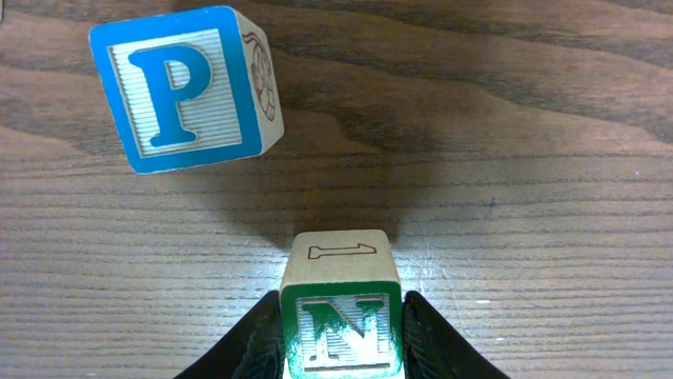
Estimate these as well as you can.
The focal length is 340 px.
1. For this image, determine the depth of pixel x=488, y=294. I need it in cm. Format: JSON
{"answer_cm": 12}
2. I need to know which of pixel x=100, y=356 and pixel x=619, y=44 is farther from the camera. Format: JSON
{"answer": "pixel x=100, y=356"}
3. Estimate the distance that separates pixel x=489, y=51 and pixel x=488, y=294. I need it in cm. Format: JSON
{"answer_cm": 8}
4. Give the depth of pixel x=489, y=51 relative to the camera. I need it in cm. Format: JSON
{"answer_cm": 9}
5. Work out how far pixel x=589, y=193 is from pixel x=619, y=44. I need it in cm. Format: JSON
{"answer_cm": 4}
